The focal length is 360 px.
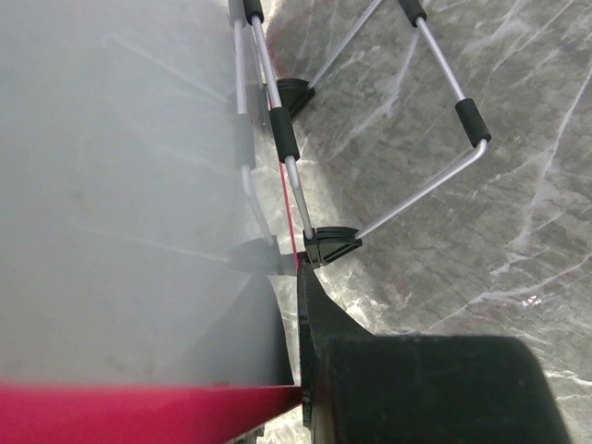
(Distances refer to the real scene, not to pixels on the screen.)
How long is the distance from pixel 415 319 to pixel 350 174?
124 millimetres

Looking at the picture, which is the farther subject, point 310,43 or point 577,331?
point 310,43

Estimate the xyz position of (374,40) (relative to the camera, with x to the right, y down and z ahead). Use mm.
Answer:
(53, -135, 272)

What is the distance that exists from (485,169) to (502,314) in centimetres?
8.4

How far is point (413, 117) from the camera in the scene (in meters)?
0.249

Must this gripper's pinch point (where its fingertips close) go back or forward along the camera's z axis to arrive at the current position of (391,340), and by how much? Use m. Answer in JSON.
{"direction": "back", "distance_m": 0.116}

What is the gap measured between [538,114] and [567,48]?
0.032 metres

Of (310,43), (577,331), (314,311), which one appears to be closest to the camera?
(314,311)

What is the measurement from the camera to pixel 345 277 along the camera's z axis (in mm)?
309

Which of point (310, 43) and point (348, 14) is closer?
point (348, 14)

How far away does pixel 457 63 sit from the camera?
0.727ft

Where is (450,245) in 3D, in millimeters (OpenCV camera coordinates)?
(94, 16, 231)

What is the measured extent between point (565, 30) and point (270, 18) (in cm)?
28.6

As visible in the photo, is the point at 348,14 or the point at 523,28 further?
the point at 348,14

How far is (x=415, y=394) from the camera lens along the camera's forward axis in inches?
1.19

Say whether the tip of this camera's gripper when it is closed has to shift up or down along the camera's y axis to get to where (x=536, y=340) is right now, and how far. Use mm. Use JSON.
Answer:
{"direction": "down", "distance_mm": 47}

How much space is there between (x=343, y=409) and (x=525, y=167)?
20.5cm

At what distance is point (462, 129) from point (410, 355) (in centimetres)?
22.0

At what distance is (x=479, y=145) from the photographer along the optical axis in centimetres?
20.8

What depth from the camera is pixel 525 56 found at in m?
0.192

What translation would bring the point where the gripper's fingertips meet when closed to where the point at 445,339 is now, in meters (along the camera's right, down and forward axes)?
(0.018, -0.007, -0.116)

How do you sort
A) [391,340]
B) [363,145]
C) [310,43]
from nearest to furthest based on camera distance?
[391,340], [363,145], [310,43]

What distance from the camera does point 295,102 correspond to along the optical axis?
33.7cm

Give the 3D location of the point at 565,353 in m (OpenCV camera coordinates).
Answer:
(0.135, 0.069, 0.185)

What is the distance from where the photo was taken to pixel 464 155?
8.71 inches

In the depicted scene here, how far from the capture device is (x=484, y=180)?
0.697 feet

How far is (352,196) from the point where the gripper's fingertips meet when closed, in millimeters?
161
